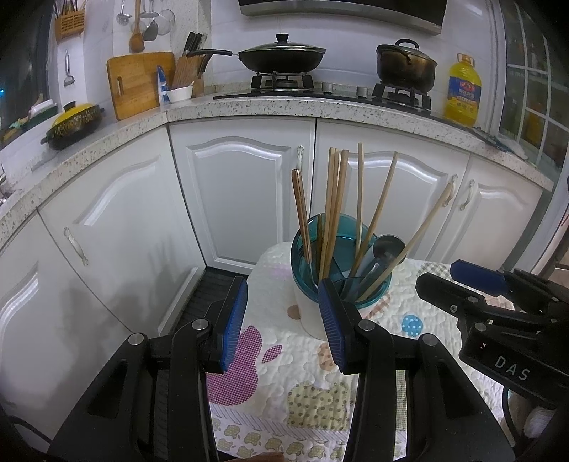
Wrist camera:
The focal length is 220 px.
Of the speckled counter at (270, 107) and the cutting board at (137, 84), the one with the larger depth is the cutting board.
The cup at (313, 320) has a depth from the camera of 0.250m.
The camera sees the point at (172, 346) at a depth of 0.063m.
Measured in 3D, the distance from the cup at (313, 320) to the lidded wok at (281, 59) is 0.733m.
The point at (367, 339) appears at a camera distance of 0.069m.
